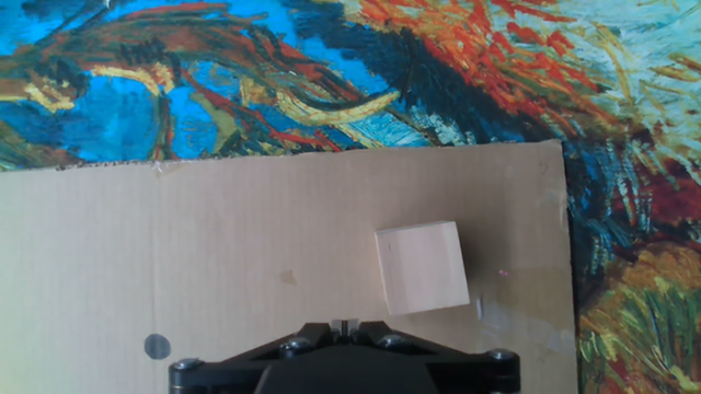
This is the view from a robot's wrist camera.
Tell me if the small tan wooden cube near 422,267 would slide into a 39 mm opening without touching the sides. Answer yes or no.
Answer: no
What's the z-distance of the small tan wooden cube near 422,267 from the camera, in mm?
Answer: 360 mm
